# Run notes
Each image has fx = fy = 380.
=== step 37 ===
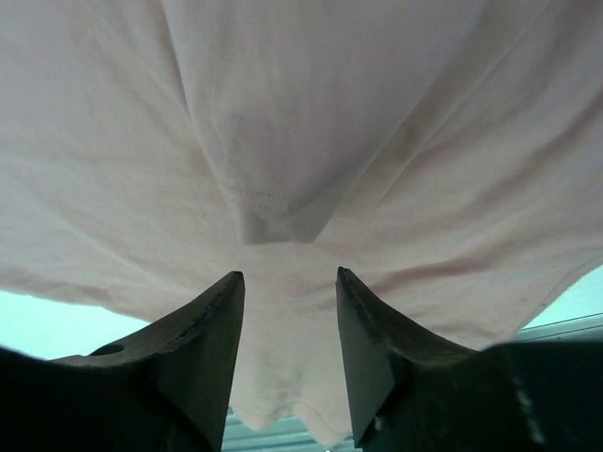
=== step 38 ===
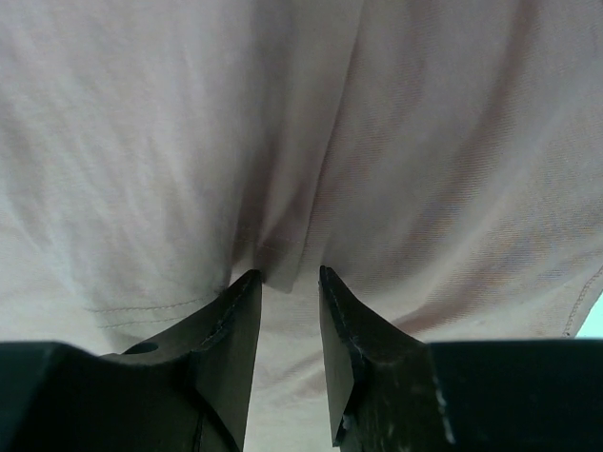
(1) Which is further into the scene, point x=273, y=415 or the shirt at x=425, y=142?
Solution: point x=273, y=415
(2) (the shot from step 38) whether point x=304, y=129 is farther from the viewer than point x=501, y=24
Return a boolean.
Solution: True
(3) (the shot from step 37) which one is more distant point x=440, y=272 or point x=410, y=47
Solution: point x=440, y=272
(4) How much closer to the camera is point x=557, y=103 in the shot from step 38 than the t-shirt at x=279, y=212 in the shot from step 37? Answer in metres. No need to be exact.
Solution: 0.05
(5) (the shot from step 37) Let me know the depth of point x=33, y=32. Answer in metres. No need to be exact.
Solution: 0.17
